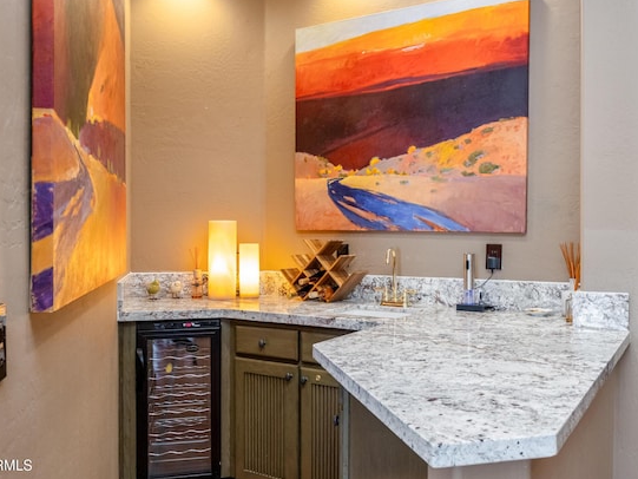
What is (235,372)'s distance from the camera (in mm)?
3054

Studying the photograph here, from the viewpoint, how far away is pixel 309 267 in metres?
3.42

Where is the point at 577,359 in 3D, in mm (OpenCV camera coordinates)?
(696, 322, 1660)

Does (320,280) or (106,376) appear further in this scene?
(320,280)

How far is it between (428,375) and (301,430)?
151 centimetres

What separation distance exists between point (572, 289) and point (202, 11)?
8.63 feet

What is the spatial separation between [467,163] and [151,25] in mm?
2048

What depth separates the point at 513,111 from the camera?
9.63ft

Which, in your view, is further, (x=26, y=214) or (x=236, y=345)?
(x=236, y=345)

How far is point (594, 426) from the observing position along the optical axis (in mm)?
1785

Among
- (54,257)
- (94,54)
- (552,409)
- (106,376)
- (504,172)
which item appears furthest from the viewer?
(504,172)

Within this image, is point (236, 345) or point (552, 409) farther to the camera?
point (236, 345)

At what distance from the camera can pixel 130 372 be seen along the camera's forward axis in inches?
117

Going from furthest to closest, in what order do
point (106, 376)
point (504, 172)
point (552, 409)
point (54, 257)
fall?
point (504, 172)
point (106, 376)
point (54, 257)
point (552, 409)

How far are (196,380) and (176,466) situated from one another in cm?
42

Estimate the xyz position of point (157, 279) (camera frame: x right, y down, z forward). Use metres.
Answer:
(-0.94, 0.23, 3.61)

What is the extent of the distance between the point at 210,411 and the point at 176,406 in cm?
17

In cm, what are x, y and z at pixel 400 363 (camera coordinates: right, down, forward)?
(21, 32, 161)

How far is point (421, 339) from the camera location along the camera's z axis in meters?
2.01

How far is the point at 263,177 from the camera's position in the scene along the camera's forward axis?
3.78 metres

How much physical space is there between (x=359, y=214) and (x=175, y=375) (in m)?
1.28

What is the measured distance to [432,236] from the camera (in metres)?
3.19

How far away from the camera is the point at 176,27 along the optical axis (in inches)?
146
